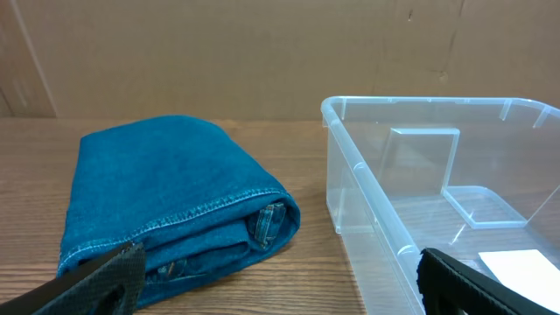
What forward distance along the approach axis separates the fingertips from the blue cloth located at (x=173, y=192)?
179 millimetres.

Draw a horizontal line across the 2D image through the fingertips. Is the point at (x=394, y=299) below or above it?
Below.

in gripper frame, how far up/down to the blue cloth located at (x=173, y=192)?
Down: 90 millimetres.

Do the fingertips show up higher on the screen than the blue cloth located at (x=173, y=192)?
No.

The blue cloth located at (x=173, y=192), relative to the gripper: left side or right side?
Left.

